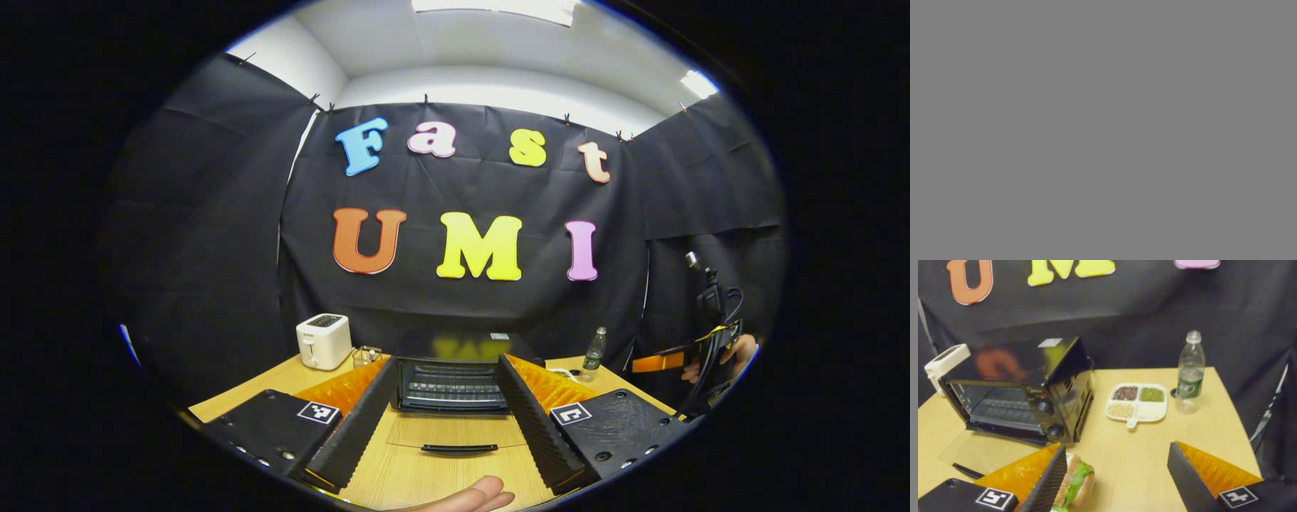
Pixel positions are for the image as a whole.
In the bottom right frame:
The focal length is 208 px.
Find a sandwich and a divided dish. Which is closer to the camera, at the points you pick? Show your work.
Sandwich: pixel (1075, 487), depth: about 24.4 cm
Divided dish: pixel (1138, 401), depth: about 55.5 cm
Compare the depths: 24.4 < 55.5
Answer: sandwich
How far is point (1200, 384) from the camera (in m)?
0.463
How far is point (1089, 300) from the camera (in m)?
0.731
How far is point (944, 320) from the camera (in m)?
0.744
